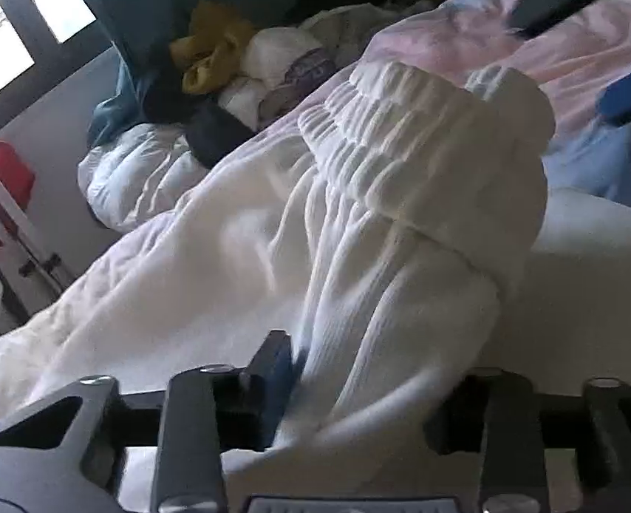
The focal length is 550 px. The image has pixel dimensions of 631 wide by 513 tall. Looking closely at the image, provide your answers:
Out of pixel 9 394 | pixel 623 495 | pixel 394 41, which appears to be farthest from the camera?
pixel 394 41

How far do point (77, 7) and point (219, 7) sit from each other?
59.5cm

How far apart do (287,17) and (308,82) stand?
22.10 inches

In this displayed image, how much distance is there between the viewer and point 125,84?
1.363m

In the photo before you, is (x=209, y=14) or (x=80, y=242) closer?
(x=209, y=14)

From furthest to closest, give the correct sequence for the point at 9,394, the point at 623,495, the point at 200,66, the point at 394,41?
the point at 200,66 → the point at 394,41 → the point at 9,394 → the point at 623,495

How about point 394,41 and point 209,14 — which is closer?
point 394,41

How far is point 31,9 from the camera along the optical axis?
147.5 centimetres

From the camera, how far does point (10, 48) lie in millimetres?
1499

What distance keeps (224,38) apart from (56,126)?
0.639 meters

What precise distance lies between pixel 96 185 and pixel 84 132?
0.417 metres

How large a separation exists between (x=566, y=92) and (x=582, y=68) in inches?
1.74

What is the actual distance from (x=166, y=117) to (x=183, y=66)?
5.26 inches

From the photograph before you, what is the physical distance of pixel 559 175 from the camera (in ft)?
1.135

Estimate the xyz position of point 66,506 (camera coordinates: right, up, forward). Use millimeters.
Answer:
(-32, -32, 60)

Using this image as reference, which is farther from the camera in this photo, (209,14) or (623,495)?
(209,14)

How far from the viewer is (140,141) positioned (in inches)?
48.05

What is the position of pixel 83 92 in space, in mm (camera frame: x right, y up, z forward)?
(-693, 471, 1495)

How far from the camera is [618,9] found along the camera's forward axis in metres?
0.477

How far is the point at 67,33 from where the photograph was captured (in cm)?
155.3

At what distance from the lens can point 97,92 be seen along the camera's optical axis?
150.4cm

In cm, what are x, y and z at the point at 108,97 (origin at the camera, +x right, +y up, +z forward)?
(-61.9, 45.7, 151.7)

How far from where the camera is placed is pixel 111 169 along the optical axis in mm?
1196
